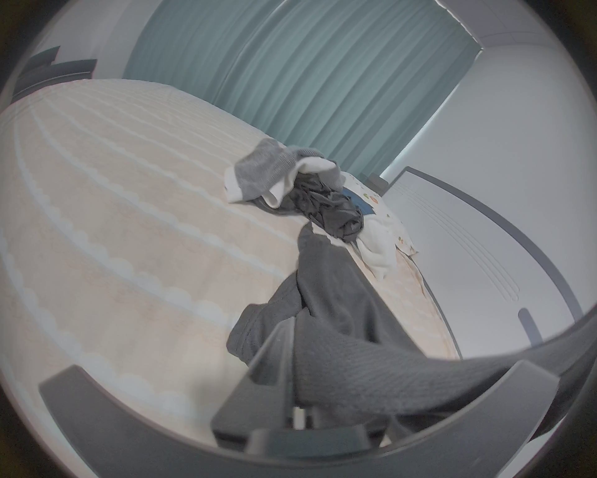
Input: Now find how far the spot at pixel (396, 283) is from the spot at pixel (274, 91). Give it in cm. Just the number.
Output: 162.3
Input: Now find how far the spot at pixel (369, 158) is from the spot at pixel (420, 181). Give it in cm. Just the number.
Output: 66.5
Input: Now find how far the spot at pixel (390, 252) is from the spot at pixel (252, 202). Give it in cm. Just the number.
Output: 32.2
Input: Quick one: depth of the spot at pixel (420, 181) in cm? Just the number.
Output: 86.1
